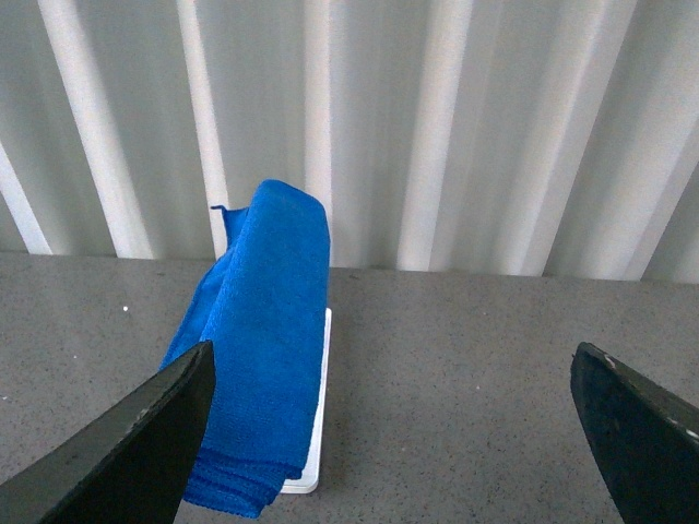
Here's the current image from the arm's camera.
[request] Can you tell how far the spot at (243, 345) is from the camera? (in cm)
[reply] About 28.5 cm.
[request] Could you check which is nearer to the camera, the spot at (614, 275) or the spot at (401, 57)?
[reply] The spot at (401, 57) is nearer the lens.
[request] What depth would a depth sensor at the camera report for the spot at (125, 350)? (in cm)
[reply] It's 50.0 cm away.
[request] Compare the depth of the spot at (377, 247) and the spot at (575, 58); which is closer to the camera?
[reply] Closer: the spot at (575, 58)
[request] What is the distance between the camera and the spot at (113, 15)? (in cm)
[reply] Looks like 50.5 cm.
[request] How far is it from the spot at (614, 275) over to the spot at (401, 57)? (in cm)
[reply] 47.6 cm or so.
